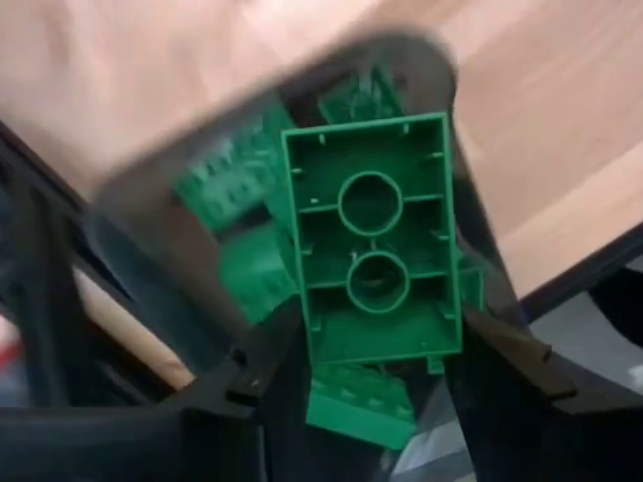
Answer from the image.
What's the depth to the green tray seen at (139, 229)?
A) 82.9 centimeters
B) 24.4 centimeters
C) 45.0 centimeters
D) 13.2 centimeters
B)
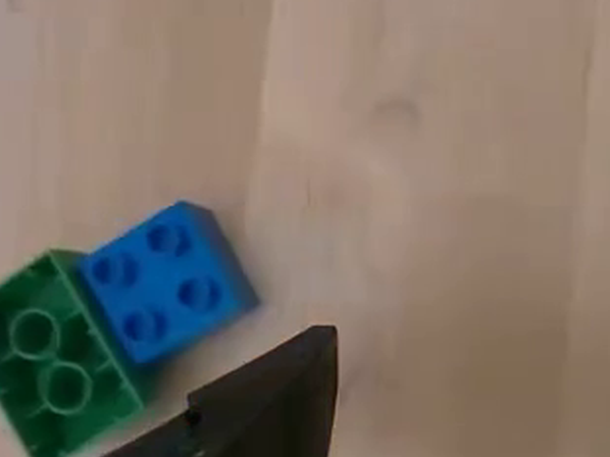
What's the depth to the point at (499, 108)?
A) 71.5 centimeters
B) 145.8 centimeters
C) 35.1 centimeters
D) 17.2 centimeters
D)
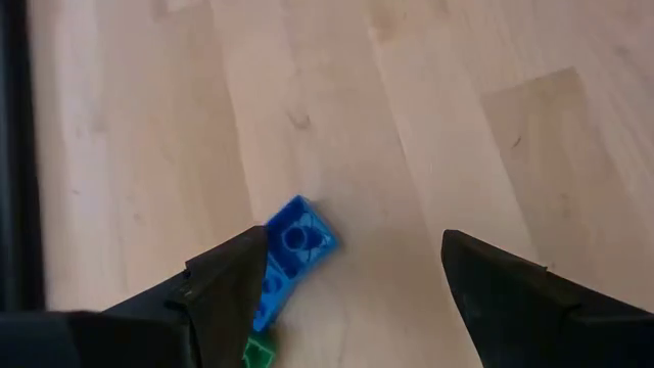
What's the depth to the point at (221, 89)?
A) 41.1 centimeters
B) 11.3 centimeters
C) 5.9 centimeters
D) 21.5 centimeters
D)
